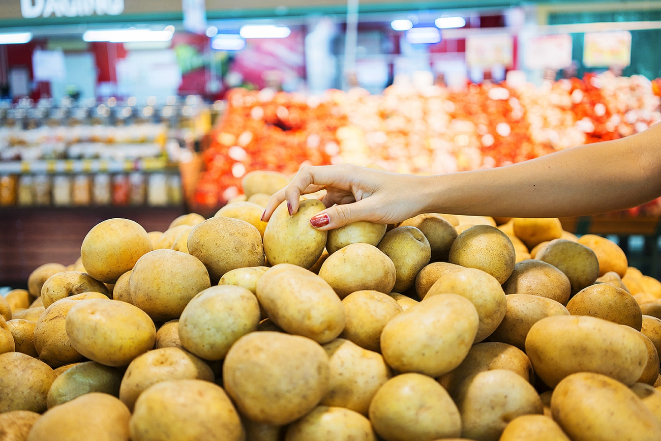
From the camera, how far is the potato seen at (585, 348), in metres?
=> About 0.582 m.
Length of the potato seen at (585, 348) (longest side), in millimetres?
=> About 110 mm.
